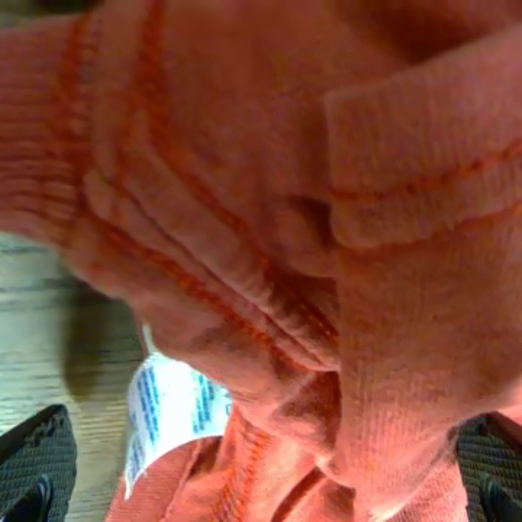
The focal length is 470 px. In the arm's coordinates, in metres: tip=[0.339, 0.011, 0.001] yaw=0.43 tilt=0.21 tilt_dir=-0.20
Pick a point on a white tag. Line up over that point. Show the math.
White tag: at (179, 405)
Going straight down, the gripper lands at: (265, 428)
Offset right in the picture ≈ -0.016 m
Offset up in the picture ≈ 0.008 m
Picture right, in the arm's axes = (cos(yaw), sin(yaw)) = (cos(0.43), sin(0.43)) = (0.909, 0.417)
Picture up, in the arm's axes = (-sin(yaw), cos(yaw)) = (-0.417, 0.909)
Move = offset right × picture right + offset up × picture up = -0.016 × (0.909, 0.417) + 0.008 × (-0.417, 0.909) = (-0.018, 0.001) m
Goal = tip + move = (0.339, 0.011) + (-0.018, 0.001) = (0.321, 0.012) m
Length of the move = √((-0.018)² + 0.001²) = 0.018 m
Already lined up (within 0.02 m)? 0.018 < 0.02, so yes
